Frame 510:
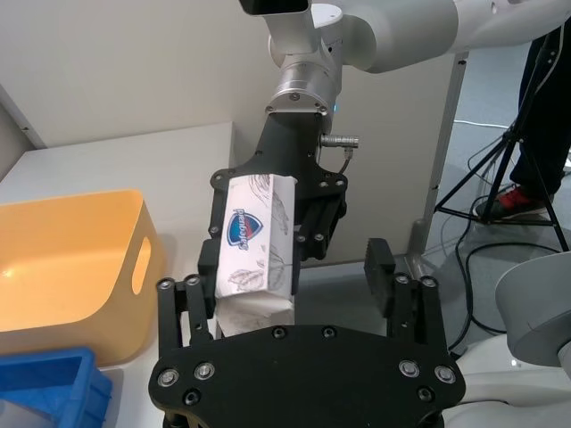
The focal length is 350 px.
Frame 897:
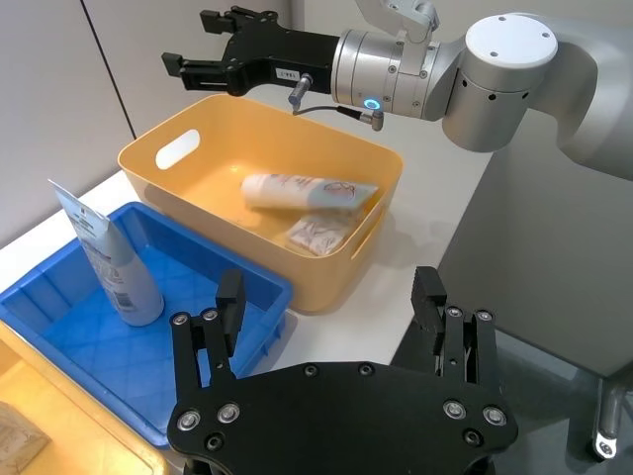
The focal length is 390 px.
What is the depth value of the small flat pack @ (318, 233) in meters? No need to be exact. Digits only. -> 0.5
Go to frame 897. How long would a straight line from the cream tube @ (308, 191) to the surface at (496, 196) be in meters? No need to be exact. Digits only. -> 0.7
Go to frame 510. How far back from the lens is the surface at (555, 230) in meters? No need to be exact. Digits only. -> 1.4
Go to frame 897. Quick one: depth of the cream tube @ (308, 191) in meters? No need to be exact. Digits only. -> 0.5
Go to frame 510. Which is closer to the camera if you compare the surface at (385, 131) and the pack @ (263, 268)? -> pack @ (263, 268)
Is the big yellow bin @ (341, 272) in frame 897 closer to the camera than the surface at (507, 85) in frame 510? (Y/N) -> Y
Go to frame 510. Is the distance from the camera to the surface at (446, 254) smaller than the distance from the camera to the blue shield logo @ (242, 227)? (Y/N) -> N
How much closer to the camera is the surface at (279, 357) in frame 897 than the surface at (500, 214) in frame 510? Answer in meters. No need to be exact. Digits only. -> 1.1
